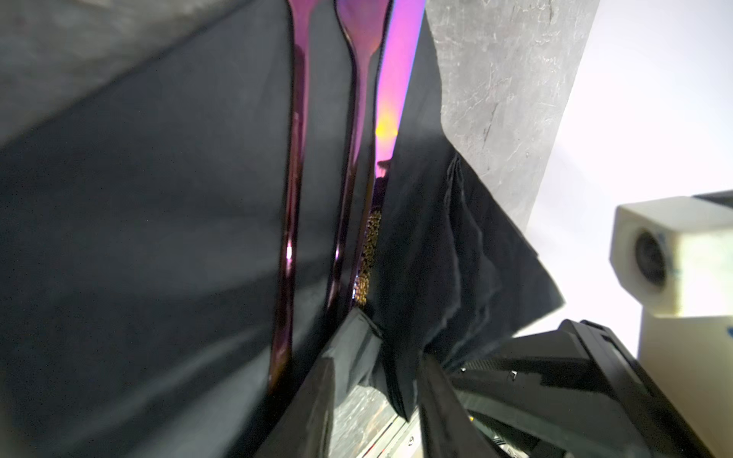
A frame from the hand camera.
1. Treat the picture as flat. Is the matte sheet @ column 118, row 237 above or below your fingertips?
above
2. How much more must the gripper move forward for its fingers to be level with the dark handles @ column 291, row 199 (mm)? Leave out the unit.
21
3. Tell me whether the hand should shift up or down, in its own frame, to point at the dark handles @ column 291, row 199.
up
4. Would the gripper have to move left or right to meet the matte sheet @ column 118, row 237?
left
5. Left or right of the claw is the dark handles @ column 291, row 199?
left
